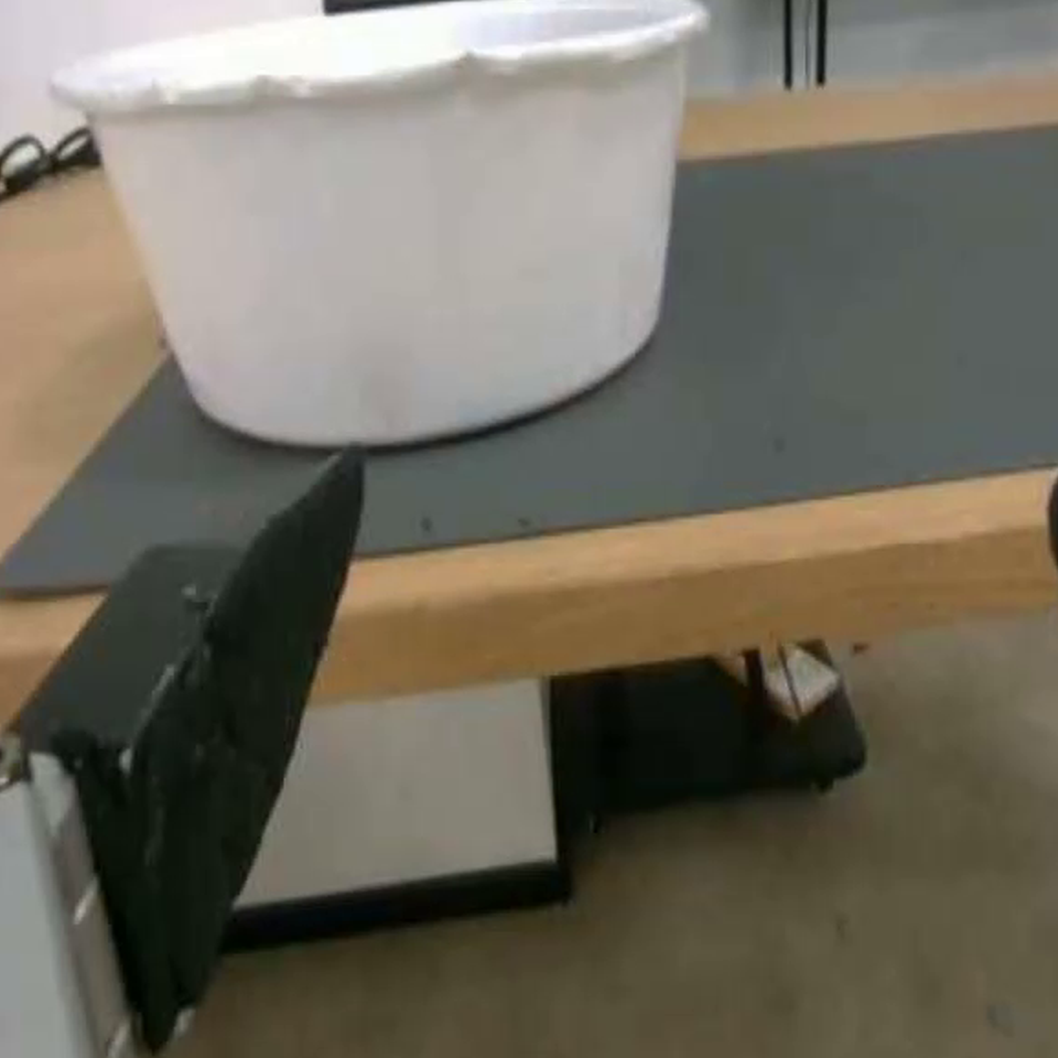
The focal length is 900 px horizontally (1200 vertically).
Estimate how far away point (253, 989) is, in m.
1.124
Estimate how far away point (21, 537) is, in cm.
27.1
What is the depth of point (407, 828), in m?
1.148
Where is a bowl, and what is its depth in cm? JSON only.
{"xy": [398, 209], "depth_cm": 25.8}
